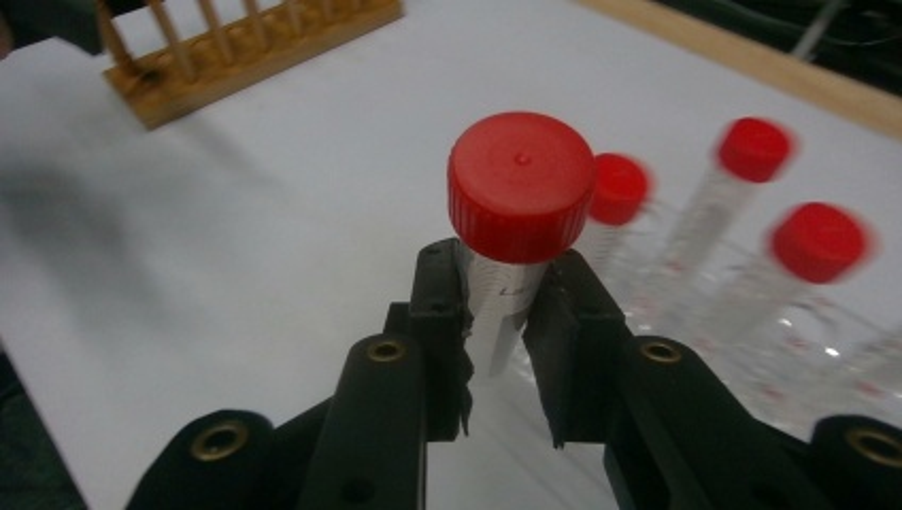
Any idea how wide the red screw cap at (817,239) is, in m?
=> Probably around 0.021 m.
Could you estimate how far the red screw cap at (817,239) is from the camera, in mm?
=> 119 mm, roughly.
